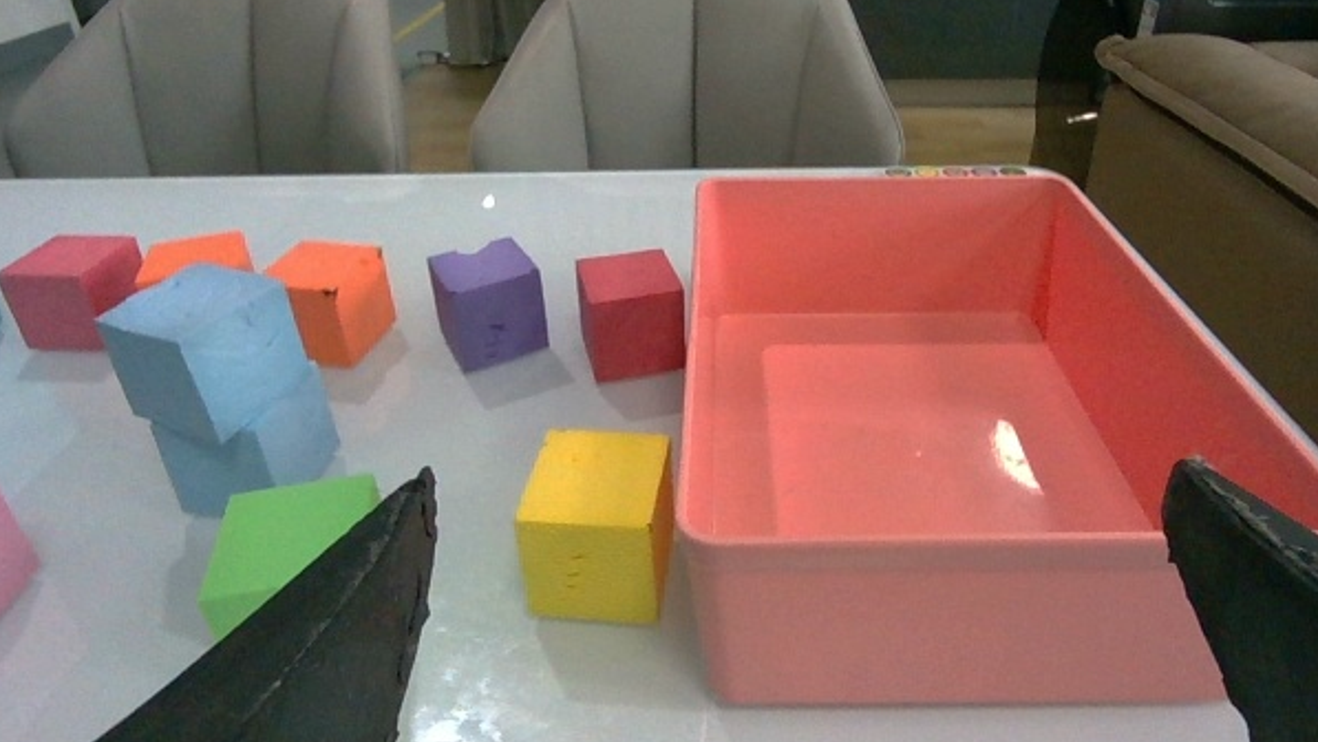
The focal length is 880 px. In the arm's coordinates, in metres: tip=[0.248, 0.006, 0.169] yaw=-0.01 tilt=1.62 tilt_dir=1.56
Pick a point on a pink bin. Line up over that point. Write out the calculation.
Pink bin: pixel (912, 637)
Where the gripper would land: below the image
Offset right in the image ~ 0.069 m
Offset up in the image ~ 0.159 m
Image right, in the arm's axes = (cos(yaw), sin(yaw)) = (cos(-0.01), sin(-0.01)) = (1.000, -0.010)
Image up, in the arm's axes = (-sin(yaw), cos(yaw)) = (0.010, 1.000)
Move = offset right * image right + offset up * image up = 0.069 * (1.000, -0.010) + 0.159 * (0.010, 1.000) = (0.071, 0.158) m
Goal = tip + move = (0.248, 0.006) + (0.071, 0.158) = (0.319, 0.164) m
Distance to move = sqrt(0.071**2 + 0.158**2) = 0.173 m
Lined up to begin with (within 0.02 m)? 0.173 >= 0.02, so no
